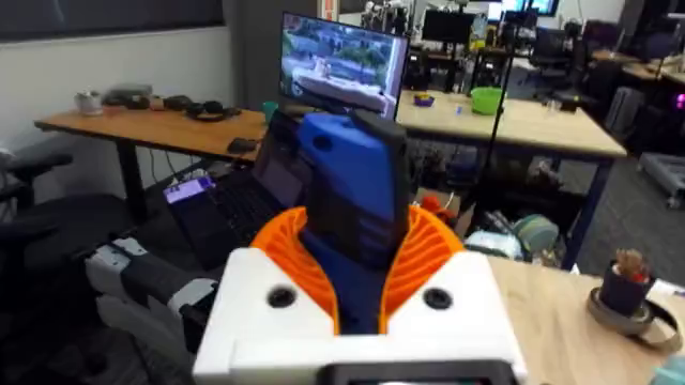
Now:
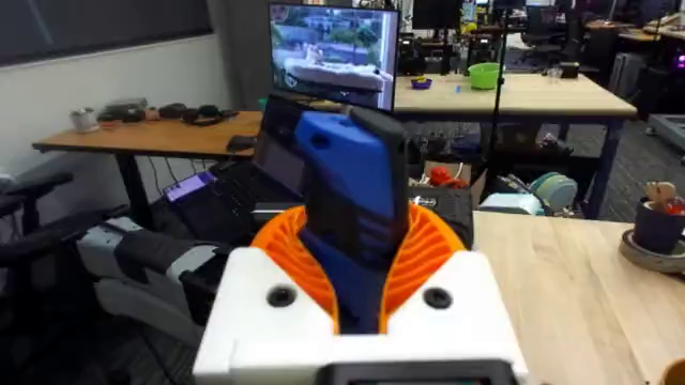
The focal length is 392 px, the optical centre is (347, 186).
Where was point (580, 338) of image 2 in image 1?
out of view
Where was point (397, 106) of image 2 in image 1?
[398, 122]
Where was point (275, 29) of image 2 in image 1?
[287, 37]
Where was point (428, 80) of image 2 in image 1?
[431, 98]
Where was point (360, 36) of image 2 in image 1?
[368, 57]
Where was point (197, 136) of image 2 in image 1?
[199, 132]
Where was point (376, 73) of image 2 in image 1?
[380, 94]
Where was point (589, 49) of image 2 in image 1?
[592, 79]
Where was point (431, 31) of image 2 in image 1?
[440, 44]
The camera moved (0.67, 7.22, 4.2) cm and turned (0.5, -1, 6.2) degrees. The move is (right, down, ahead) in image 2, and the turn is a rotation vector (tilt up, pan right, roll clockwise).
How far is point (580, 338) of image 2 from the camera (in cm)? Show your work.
In image 1: out of view, so can't triangulate
Depth by eye ≈ 55.2 cm
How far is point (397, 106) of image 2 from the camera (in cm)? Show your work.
In image 1: (398, 122)
Lens distortion: small
With the camera's turn undone = (398, 122) rotated by (-0.5, 1, -6.2) degrees = (398, 120)
Shift in y = 120 − 106 = 14 px
Pixels from centre = 120 − 186 = -66 px
Depth = (focal length × move down − pixels from centre × move ahead) ÷ shift = (392 × 7.22 − (-66) × 4.2) ÷ 14 = (2830.24 − (-277.2)) ÷ 14 = 3107.44 ÷ 14 = 222.0 cm
